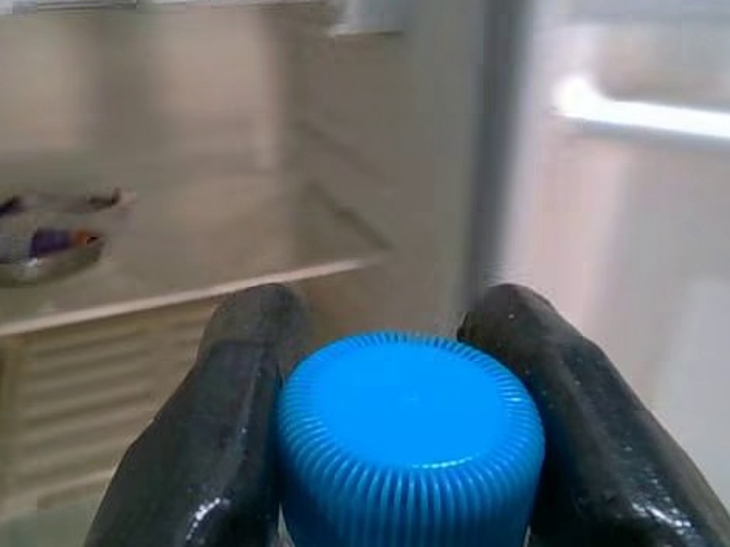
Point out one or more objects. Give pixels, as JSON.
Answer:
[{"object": "water bottle", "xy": [408, 474]}]

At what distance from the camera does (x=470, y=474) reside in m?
0.06

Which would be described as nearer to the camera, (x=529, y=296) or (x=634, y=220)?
(x=529, y=296)

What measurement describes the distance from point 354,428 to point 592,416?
1.00 inches

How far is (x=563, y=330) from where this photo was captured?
0.08 meters

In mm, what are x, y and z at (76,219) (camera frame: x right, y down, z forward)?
(-267, -50, 570)

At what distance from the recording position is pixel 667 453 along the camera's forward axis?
0.211 feet

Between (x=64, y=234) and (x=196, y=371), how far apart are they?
52.7cm

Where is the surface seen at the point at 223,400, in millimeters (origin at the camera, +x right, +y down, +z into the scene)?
(-15, 14, 68)

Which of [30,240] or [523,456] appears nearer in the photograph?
[523,456]

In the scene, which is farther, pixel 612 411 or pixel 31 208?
pixel 31 208

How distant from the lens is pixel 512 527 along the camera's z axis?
66mm

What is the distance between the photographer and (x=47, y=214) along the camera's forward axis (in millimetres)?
572

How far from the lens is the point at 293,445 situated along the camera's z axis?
0.216 feet

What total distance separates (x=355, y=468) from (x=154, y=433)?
22 mm

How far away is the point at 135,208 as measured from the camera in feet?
2.08

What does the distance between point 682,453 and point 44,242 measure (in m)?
0.55

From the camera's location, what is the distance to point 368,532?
0.204ft
